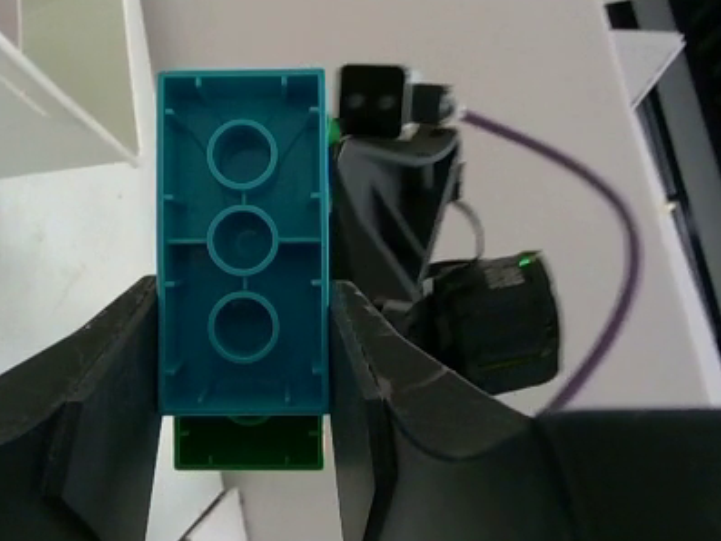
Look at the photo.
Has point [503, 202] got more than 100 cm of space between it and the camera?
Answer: nope
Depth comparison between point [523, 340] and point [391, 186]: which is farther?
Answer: point [523, 340]
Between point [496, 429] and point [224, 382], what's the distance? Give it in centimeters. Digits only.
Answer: 6.9
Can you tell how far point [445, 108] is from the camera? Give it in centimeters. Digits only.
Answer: 39.6
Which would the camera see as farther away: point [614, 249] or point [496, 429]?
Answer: point [614, 249]
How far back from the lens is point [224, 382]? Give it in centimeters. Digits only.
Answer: 13.2
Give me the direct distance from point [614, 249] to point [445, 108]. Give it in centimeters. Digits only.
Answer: 49.6
